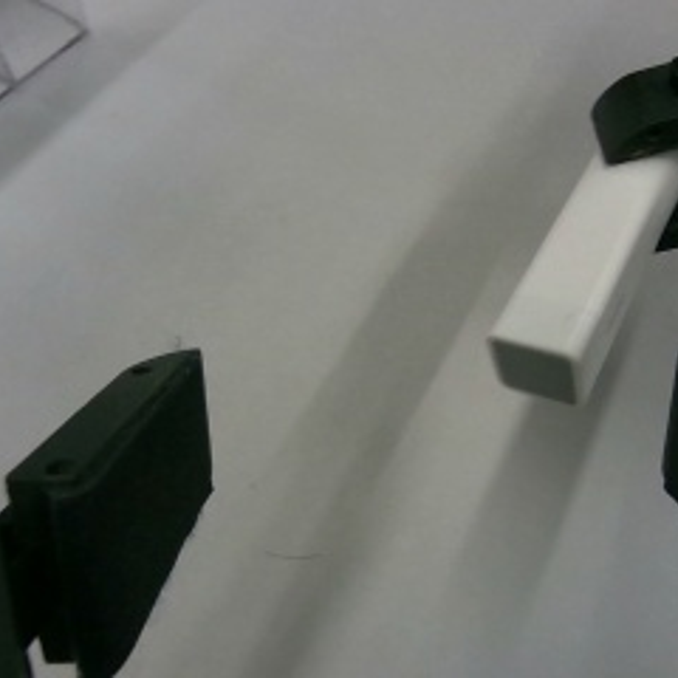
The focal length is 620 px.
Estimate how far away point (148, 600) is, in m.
0.079
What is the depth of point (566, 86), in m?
0.269
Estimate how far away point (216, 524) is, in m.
0.164
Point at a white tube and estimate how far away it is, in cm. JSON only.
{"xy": [555, 331], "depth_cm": 12.3}
